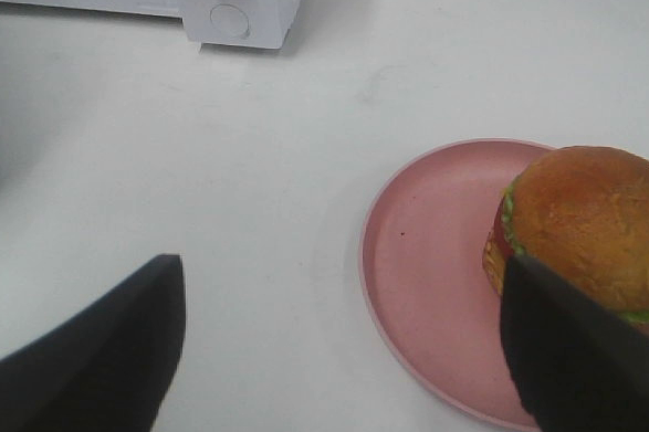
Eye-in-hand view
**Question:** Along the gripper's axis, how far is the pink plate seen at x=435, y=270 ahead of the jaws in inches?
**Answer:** About 8.6 in

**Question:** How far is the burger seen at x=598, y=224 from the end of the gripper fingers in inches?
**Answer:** About 8.4 in

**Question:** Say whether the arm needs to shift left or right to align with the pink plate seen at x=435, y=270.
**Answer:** Right

